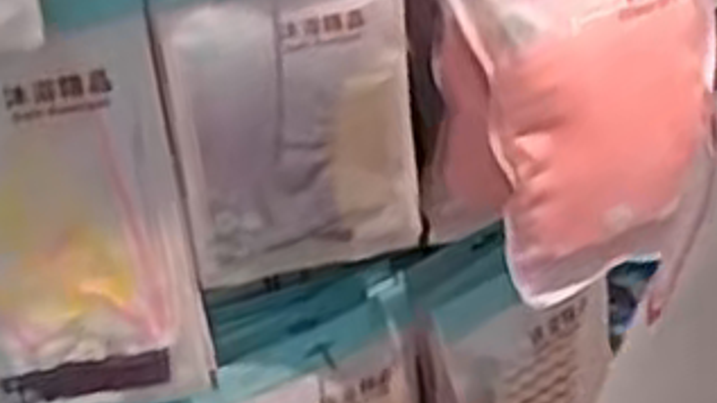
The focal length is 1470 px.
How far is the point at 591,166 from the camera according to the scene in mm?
836

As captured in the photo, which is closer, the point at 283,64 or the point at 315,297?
the point at 283,64

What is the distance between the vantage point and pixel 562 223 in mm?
842

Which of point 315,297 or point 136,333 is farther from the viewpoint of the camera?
point 315,297

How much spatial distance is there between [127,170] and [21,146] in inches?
2.44

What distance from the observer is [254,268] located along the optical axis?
0.883m

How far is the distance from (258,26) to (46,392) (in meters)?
0.260

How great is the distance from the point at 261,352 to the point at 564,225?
0.761 ft

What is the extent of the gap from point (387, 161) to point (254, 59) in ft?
0.368

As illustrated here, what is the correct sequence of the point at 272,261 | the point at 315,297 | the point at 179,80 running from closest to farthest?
the point at 179,80, the point at 272,261, the point at 315,297

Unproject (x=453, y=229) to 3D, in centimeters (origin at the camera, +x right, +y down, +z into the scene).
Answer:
(5.8, 1.7, 91.0)

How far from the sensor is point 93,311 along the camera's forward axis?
84.1 centimetres

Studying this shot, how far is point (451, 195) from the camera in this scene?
89.8 centimetres

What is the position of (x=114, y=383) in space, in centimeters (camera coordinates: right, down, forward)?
(-14.7, 10.9, 87.4)

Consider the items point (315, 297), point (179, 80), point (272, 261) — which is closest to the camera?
point (179, 80)

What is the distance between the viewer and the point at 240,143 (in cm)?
82.4

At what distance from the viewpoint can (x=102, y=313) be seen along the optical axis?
0.842 meters

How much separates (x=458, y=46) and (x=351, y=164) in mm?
92

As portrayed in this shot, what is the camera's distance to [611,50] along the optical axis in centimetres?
81.8

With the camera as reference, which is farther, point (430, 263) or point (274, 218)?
point (430, 263)

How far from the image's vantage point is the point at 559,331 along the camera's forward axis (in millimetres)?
1019

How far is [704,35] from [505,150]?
5.14 inches

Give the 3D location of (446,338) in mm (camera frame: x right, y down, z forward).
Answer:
(58, 90, 972)
